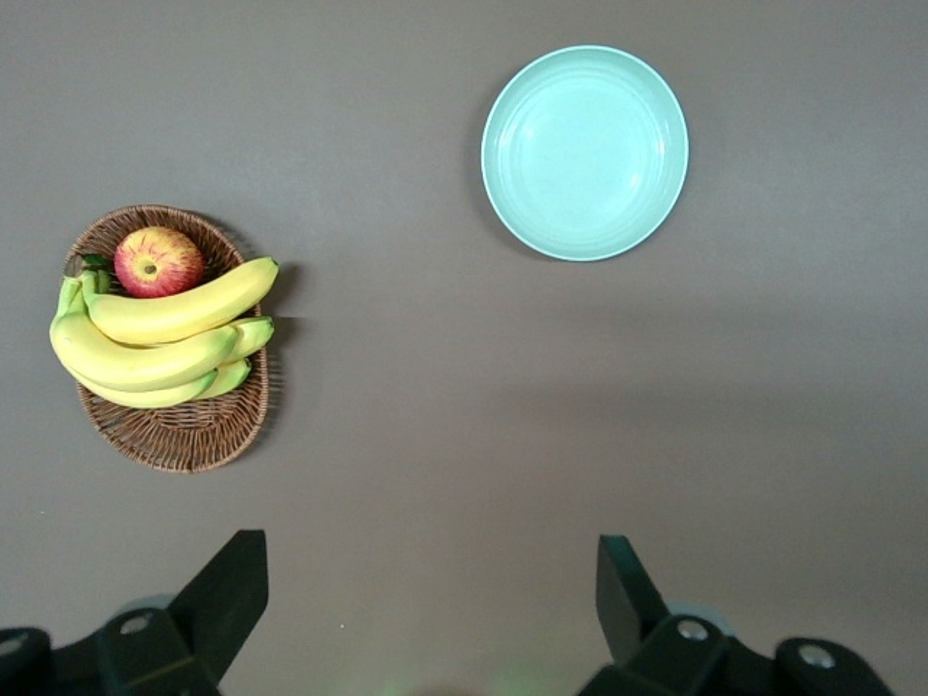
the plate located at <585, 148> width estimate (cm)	19.8
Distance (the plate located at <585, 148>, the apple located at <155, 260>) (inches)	16.7
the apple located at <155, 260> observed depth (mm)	519
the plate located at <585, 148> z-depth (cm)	55.5
